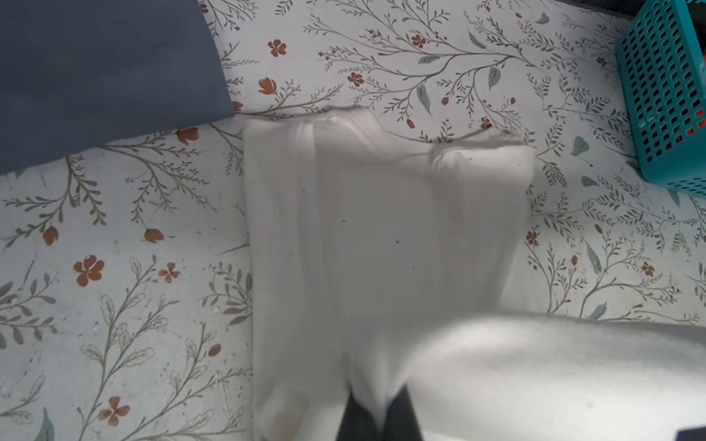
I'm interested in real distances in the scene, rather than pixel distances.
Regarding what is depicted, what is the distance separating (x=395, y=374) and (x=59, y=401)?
233mm

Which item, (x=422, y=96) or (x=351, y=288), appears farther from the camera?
(x=422, y=96)

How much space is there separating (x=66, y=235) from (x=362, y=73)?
25.3cm

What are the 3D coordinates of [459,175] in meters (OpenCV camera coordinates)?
(0.100, -0.040, 0.348)

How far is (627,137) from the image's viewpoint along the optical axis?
1.397 ft

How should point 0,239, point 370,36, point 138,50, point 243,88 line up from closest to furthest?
point 0,239
point 138,50
point 243,88
point 370,36

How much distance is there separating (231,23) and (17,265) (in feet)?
0.733

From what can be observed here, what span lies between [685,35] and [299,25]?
1.218 ft

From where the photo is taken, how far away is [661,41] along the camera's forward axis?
0.383m

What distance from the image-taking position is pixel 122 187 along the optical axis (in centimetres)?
27.1

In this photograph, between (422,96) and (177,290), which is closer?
(177,290)

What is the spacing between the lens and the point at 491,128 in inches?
14.73

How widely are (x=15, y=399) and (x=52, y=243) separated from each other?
0.081 meters

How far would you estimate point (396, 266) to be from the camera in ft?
1.011

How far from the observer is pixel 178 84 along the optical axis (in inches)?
10.83

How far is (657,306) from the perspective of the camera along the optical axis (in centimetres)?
36.6

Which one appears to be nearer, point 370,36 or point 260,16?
point 260,16

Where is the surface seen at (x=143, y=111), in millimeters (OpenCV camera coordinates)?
(-141, -71, 265)

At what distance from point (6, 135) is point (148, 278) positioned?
0.371 ft

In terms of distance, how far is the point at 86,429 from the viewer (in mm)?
235

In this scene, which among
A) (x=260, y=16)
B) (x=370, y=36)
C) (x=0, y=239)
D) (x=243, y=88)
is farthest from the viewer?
(x=370, y=36)

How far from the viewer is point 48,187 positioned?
10.22 inches

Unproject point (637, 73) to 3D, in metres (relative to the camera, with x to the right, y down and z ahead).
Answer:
(0.339, -0.164, 0.421)
